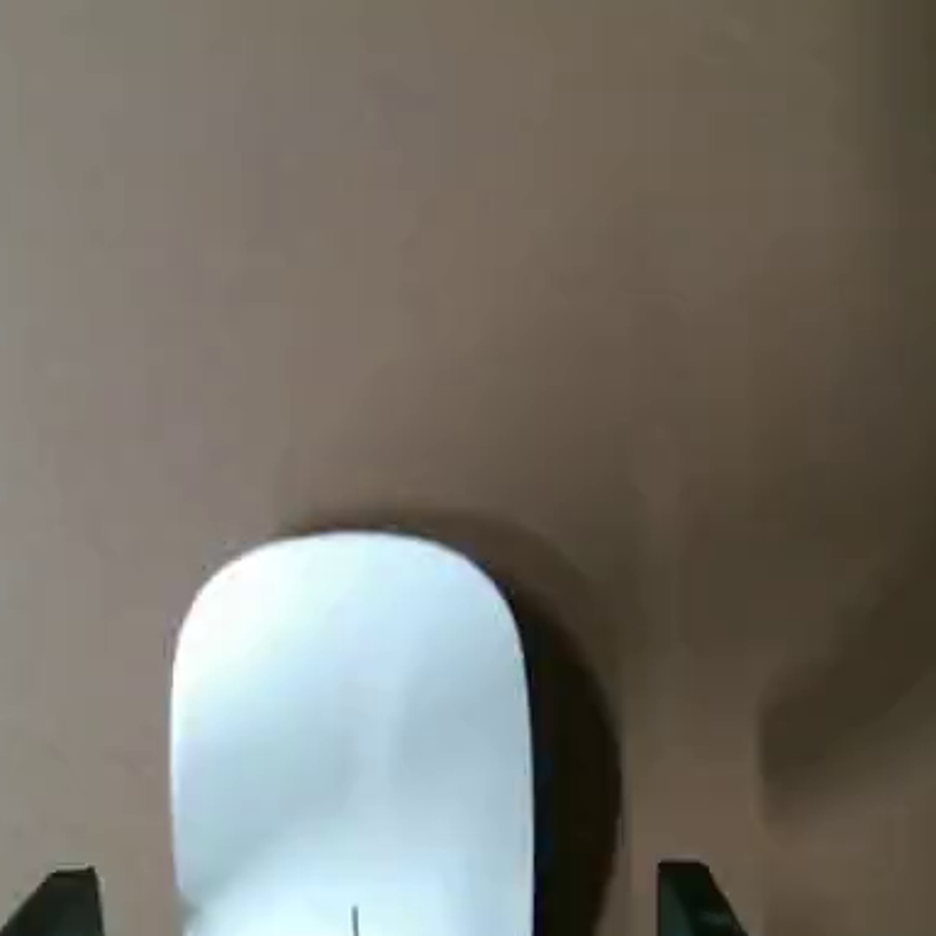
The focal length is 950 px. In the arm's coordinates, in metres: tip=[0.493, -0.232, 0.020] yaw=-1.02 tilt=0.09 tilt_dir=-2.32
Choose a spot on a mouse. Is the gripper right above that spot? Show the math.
Mouse: at (352, 812)
Where the gripper would land: (387, 875)
Gap right in the picture ≈ -0.006 m
Gap up in the picture ≈ 0.013 m
Picture right, in the arm's axes = (cos(yaw), sin(yaw)) = (cos(-1.02), sin(-1.02)) = (0.523, -0.852)
Picture up, in the arm's axes = (-sin(yaw), cos(yaw)) = (0.852, 0.523)
Move = gap right * picture right + gap up * picture up = -0.006 * (0.523, -0.852) + 0.013 * (0.852, 0.523) = (0.008, 0.012) m
Goal = tip + move = (0.493, -0.232) + (0.008, 0.012) = (0.501, -0.220) m
Distance to move = sqrt(0.008^2 + 0.012^2) = 0.014 m
Lined up (within 0.02 m)? 0.014 < 0.02, so yes
